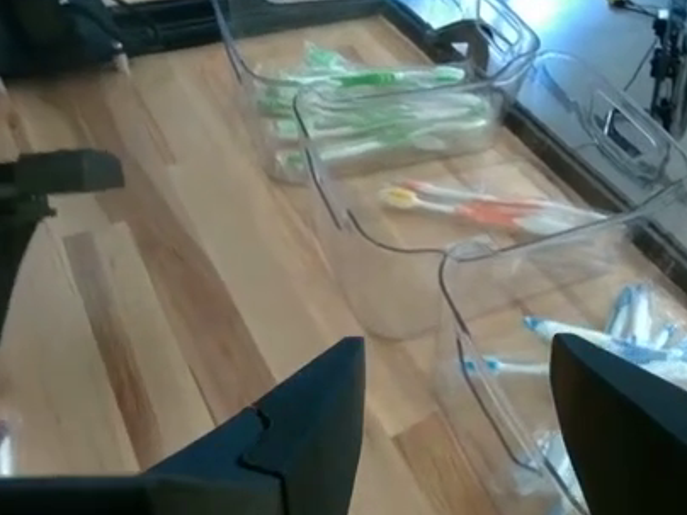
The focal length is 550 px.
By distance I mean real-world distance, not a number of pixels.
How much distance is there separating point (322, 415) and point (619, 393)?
4.1 cm

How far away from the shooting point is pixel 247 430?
0.07 m

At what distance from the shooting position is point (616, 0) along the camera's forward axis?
2.74m

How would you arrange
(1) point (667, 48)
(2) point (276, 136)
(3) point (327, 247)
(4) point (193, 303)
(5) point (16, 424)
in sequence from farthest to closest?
(1) point (667, 48)
(2) point (276, 136)
(3) point (327, 247)
(4) point (193, 303)
(5) point (16, 424)

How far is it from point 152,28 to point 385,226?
13.59 inches

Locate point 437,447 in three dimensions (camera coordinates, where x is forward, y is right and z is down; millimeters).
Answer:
(324, 57, 114)

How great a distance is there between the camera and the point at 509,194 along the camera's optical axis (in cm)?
47.6

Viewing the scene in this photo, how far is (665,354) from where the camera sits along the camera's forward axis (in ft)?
1.09

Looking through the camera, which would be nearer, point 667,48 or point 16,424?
point 16,424

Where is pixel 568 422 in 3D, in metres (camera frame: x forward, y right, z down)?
(0.090, 0.039, 0.028)

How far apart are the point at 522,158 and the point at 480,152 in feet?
0.14

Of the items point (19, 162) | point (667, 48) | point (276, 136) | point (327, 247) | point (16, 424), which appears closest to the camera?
point (19, 162)

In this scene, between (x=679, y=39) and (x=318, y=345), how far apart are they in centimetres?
181.4

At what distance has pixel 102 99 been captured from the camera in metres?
0.54

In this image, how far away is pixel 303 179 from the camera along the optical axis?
47.7cm

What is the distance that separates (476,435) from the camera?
328 millimetres

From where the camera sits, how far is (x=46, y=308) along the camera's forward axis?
389 mm

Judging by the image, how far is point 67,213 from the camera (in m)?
0.45

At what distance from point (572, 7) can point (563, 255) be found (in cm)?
273.3

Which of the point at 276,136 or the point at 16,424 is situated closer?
the point at 16,424

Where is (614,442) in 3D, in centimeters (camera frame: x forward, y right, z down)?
(7.5, 3.9, 2.7)

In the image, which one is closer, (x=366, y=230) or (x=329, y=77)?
(x=366, y=230)

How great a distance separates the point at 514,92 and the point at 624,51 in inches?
91.14
